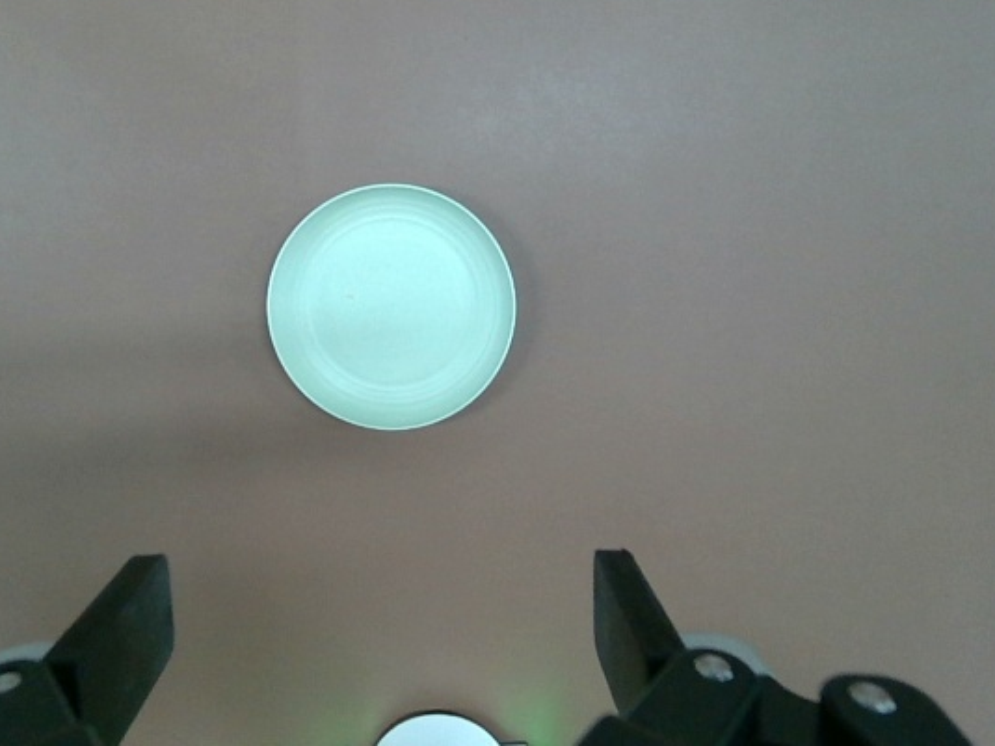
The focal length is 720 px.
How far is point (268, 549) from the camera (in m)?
0.700
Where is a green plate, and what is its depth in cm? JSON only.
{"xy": [391, 306], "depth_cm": 66.2}
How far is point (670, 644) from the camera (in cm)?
11.4
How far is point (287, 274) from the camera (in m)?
0.651
